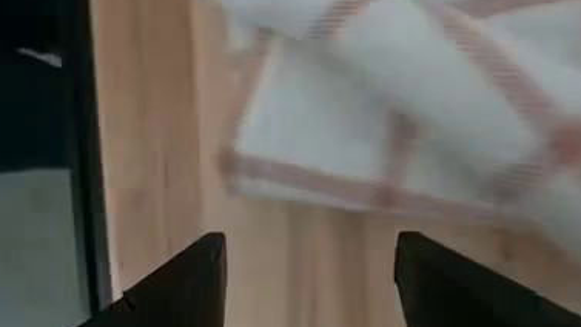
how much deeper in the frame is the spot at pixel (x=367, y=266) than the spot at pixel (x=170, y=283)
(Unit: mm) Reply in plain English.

81 millimetres behind.

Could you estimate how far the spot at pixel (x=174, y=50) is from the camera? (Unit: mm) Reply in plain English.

183 millimetres from the camera.

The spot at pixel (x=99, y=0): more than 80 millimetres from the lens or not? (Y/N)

Y

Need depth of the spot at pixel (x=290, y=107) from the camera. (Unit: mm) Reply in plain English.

It's 164 millimetres away.

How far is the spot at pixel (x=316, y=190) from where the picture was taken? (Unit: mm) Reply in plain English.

It's about 159 millimetres away.

